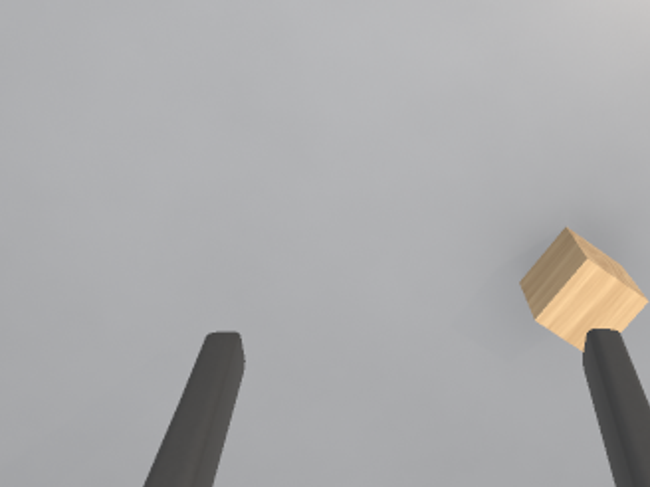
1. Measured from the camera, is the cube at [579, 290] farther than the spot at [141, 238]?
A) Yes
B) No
B
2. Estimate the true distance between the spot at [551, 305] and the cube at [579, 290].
1.0 cm
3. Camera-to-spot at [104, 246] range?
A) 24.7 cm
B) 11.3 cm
A
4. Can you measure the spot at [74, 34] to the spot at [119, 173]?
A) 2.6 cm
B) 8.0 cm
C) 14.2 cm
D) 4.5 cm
D
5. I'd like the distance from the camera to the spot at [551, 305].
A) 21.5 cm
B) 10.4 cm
A
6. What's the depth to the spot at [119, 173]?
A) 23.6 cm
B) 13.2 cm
A
